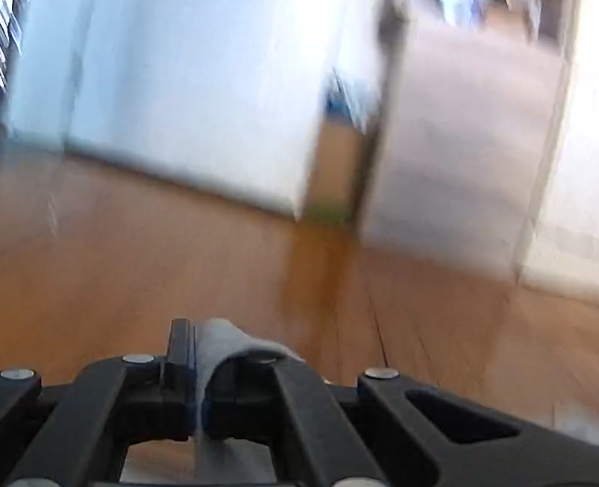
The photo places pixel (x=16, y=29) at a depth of 1.49 meters.
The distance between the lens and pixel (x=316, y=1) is 1.31 meters.
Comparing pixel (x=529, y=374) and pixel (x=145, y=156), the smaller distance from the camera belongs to pixel (x=529, y=374).
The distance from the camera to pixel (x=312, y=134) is 1.40 meters.
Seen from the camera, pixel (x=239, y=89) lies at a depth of 1.41 meters.
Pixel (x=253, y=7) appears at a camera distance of 1.35 meters.
